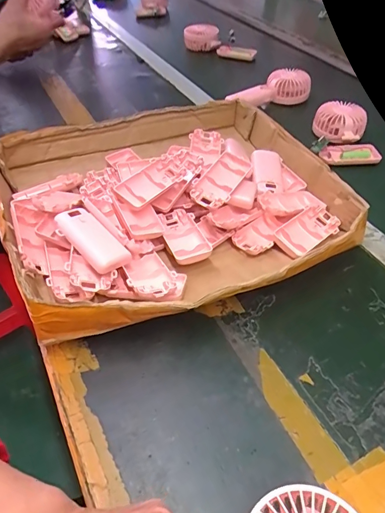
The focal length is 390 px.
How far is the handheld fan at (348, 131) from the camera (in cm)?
64.2
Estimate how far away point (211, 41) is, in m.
0.902
